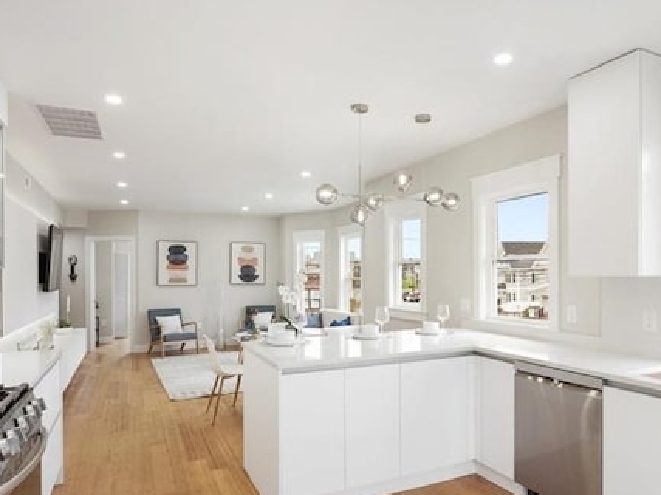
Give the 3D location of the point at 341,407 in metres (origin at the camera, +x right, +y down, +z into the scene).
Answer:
(0.07, 0.96, 2.82)

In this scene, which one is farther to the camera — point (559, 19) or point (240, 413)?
point (240, 413)

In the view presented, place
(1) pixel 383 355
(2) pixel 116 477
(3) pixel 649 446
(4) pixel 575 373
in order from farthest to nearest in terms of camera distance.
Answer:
(2) pixel 116 477 → (1) pixel 383 355 → (4) pixel 575 373 → (3) pixel 649 446

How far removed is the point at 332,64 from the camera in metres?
2.90

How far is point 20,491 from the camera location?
73.6 inches

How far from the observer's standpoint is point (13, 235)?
499 cm

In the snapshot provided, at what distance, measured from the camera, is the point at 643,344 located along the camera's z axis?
8.89 feet

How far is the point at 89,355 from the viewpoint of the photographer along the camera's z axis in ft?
29.1

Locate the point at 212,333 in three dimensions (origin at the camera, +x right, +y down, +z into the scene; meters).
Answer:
(-2.31, 1.74, 9.78)

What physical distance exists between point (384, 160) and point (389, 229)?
895 millimetres

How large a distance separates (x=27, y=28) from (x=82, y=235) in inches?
298

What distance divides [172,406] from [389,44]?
14.5ft

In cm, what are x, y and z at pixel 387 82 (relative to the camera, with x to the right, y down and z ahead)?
(38, -105, 313)

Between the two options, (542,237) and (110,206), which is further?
(110,206)

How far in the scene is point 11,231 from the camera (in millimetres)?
4907

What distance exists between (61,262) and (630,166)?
747cm

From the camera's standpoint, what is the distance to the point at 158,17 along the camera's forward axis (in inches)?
97.3

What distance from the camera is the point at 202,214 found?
9753 mm

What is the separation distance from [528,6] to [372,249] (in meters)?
4.00

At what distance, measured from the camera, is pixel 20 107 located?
3.82 metres

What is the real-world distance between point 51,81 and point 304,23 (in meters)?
1.83

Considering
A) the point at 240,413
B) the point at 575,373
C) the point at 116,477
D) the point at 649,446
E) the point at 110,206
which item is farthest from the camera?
the point at 110,206

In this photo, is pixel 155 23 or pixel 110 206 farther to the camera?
pixel 110 206
